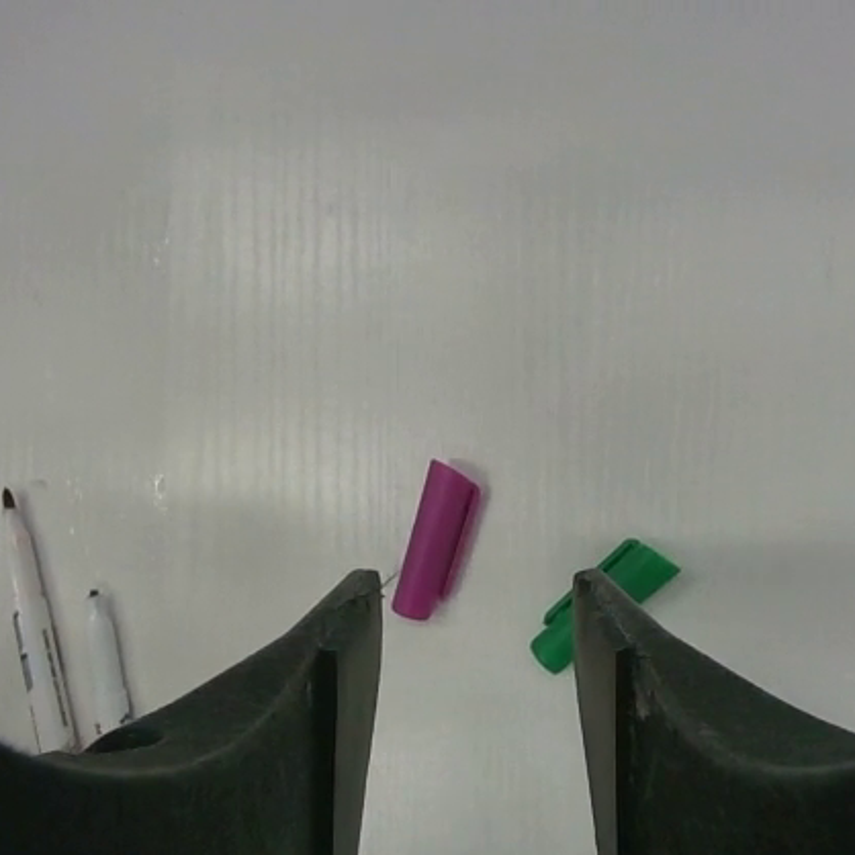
To set a cup at the far left of the pair in the image, next to which object should it go, the purple cap @ (448, 506) or the green cap @ (635, 563)? Answer: the purple cap
For the purple cap @ (448, 506) to have a larger x coordinate than the green cap @ (635, 563), which way must the x-axis increase across the image: right or left? Answer: left
